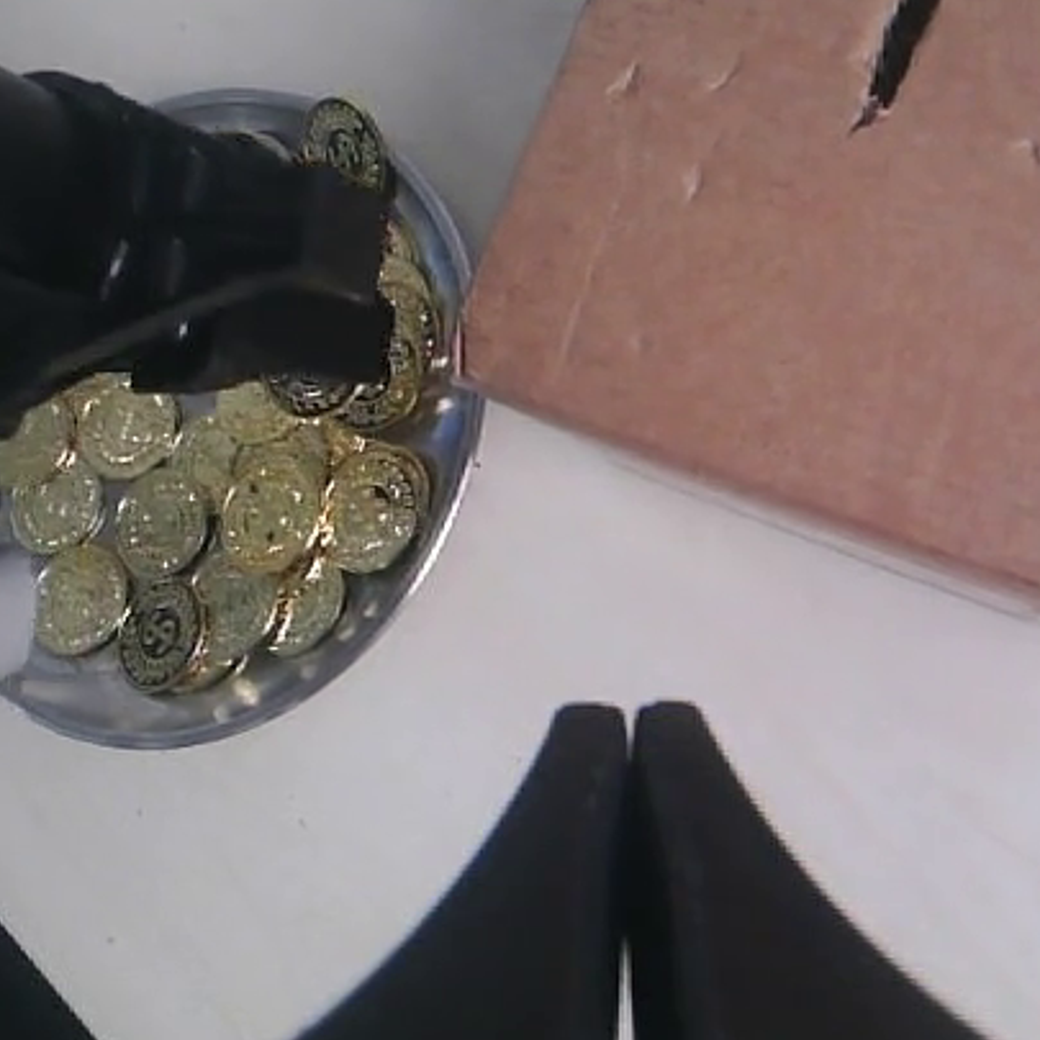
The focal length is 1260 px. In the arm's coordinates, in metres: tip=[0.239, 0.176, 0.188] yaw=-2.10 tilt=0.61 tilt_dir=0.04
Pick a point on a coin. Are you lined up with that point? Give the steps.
Coin: at (80, 584)
Going straight down, the gripper lands at: (909, 703)
Gap right in the image ≈ -0.254 m
Gap up in the image ≈ 0.029 m
Image right, in the arm's axes = (cos(yaw), sin(yaw)) = (cos(-2.10), sin(-2.10)) = (-0.505, -0.863)
Image up, in the arm's axes = (-sin(yaw), cos(yaw)) = (0.863, -0.505)
Move = gap right * image right + gap up * image up = -0.254 * (-0.505, -0.863) + 0.029 * (0.863, -0.505) = (0.153, 0.205) m
Target = tip + move = (0.239, 0.176) + (0.153, 0.205) = (0.392, 0.381) m
Distance to move = sqrt(0.153^2 + 0.205^2) = 0.256 m
Lined up (within 0.02 m)? 0.256 >= 0.02, so no
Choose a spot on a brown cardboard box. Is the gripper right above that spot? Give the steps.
Brown cardboard box: at (948, 329)
Going straight down, the gripper lands at: (909, 703)
Gap right in the image ≈ 0.020 m
Gap up in the image ≈ 0.069 m
Image right, in the arm's axes = (cos(yaw), sin(yaw)) = (cos(-2.10), sin(-2.10)) = (-0.505, -0.863)
Image up, in the arm's axes = (-sin(yaw), cos(yaw)) = (0.863, -0.505)
Move = gap right * image right + gap up * image up = 0.020 * (-0.505, -0.863) + 0.069 * (0.863, -0.505) = (0.049, -0.052) m
Target = tip + move = (0.239, 0.176) + (0.049, -0.052) = (0.288, 0.124) m
Distance to move = sqrt(0.049^2 + (-0.052)^2) = 0.071 m
Lined up (within 0.02 m)? 0.071 >= 0.02, so no
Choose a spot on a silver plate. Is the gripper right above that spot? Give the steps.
Silver plate: at (80, 699)
Going straight down, the gripper lands at: (909, 703)
Gap right in the image ≈ -0.248 m
Gap up in the image ≈ -0.007 m
Image right, in the arm's axes = (cos(yaw), sin(yaw)) = (cos(-2.10), sin(-2.10)) = (-0.505, -0.863)
Image up, in the arm's axes = (-sin(yaw), cos(yaw)) = (0.863, -0.505)
Move = gap right * image right + gap up * image up = -0.248 * (-0.505, -0.863) + (-0.007) * (0.863, -0.505) = (0.119, 0.218) m
Target = tip + move = (0.239, 0.176) + (0.119, 0.218) = (0.358, 0.394) m
Distance to move = sqrt(0.119^2 + 0.218^2) = 0.248 m
Lined up (within 0.02 m)? 0.248 >= 0.02, so no
